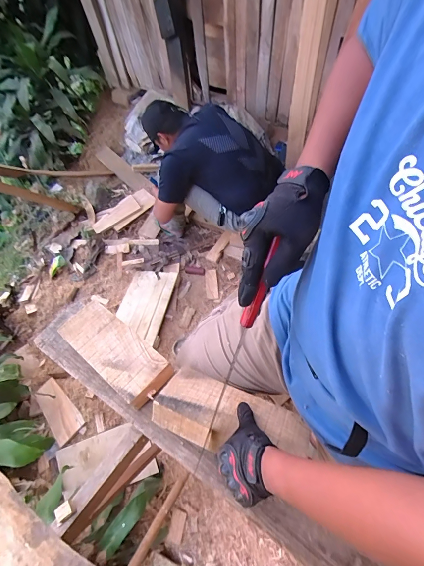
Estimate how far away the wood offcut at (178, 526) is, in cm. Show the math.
Endpoints: (180, 509), (173, 544)
Physical size ≈ 14.5 cm
Size in pixels = √((180 − 173)² + (544 − 509)²) = 36 px
Focal length ≈ 310 px
Depth = focal length × physical size ÷ size in pixels = 310 × 14.5 ÷ 36 = 124.9 cm
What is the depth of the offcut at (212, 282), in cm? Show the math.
Endpoints: (210, 269), (213, 300)
Physical size ≈ 16.5 cm
Size in pixels = √((213 − 210)² + (300 − 269)²) = 31 px
Depth = focal length × physical size ÷ size in pixels = 310 × 16.5 ÷ 31 = 165.0 cm
